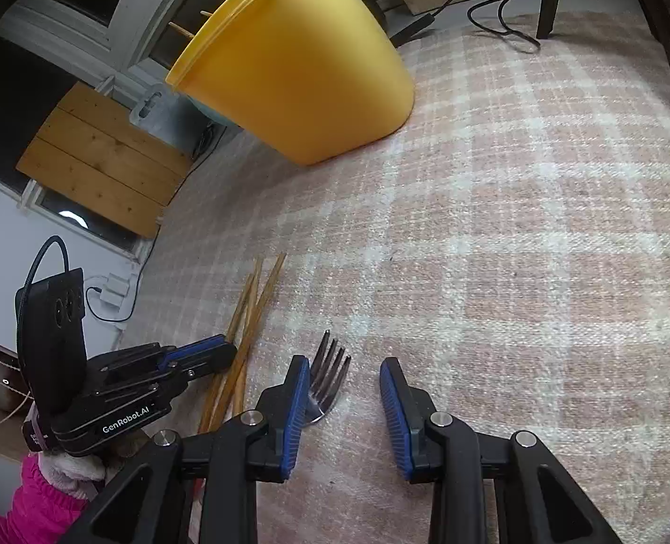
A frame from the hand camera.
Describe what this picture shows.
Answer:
Two black grippers, one held by a person in a pink sleeve, are near a metal fork and some wooden sticks on a cloth-covered surface, with a yellow container further back.
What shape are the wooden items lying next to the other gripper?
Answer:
Long, thin sticks
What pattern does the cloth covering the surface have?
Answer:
The cloth has a plaid pattern of crossing pale bands.
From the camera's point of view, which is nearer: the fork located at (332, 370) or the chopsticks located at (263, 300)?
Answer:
The fork.
